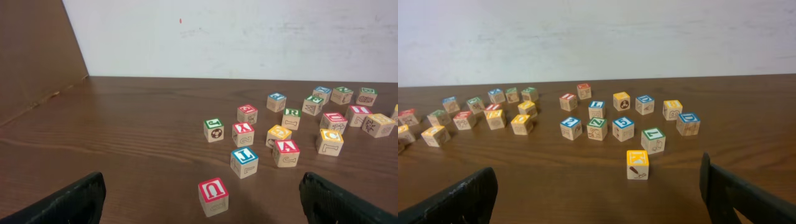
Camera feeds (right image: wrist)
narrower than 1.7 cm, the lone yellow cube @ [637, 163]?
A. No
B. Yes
A.
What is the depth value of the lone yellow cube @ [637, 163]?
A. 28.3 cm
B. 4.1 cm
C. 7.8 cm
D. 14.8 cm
A.
